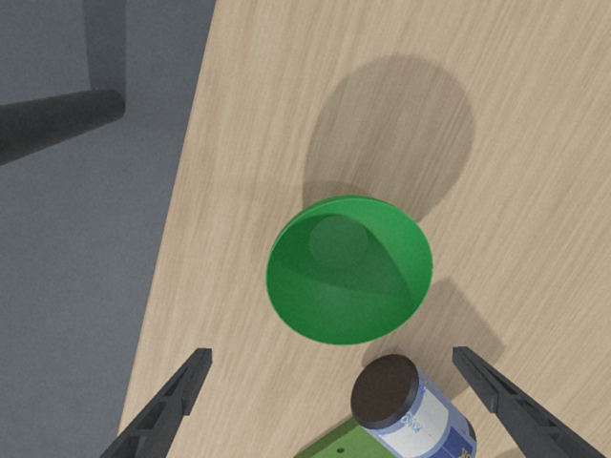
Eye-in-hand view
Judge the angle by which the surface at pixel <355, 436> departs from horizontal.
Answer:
About 0°.
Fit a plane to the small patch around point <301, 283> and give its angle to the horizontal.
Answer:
About 53°.
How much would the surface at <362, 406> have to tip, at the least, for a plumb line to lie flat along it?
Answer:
About 0°.
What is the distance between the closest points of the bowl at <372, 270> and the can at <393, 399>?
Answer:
About 69 mm.
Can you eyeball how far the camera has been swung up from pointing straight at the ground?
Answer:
About 24°.
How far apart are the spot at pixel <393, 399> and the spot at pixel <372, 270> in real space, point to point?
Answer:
About 113 mm.
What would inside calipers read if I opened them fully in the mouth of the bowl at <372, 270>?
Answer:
About 118 mm.
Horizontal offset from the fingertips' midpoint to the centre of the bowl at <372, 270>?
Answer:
About 62 mm.
